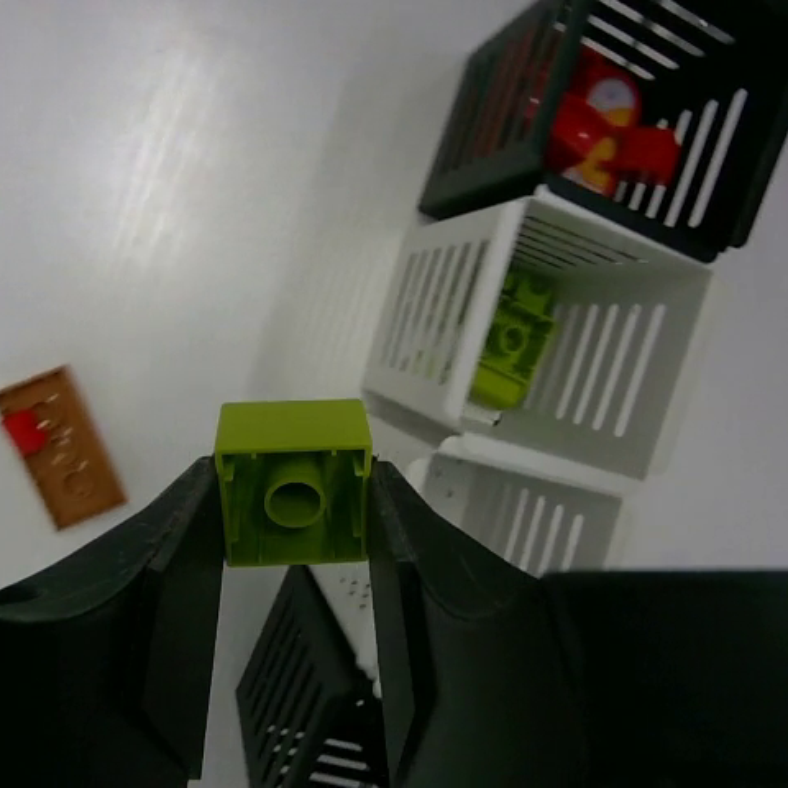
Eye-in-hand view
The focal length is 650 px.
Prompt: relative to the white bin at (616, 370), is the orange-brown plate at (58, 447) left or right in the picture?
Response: Left

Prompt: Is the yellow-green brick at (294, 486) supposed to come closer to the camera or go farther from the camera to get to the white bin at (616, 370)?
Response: Farther

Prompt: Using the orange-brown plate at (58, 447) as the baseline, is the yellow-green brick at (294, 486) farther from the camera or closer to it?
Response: Closer

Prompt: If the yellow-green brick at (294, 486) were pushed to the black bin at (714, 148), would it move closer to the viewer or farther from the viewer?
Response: Farther

